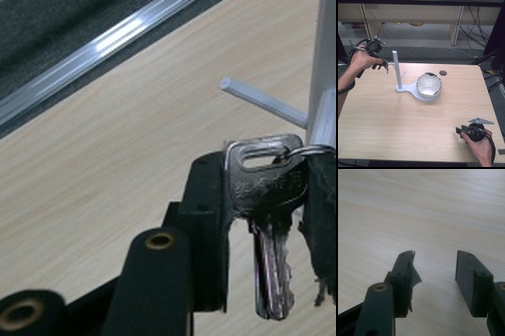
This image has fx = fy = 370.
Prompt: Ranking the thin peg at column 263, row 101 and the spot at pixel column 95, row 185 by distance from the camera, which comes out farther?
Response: spot at pixel column 95, row 185

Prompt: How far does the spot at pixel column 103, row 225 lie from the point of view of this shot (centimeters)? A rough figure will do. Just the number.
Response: 36

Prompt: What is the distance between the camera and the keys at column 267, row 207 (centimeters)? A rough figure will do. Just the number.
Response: 10

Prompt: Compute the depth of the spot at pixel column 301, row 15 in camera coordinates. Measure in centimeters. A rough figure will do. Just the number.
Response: 36

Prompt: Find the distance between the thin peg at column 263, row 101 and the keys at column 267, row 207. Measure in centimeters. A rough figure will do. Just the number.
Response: 10

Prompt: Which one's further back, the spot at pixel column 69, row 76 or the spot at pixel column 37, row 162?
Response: spot at pixel column 69, row 76

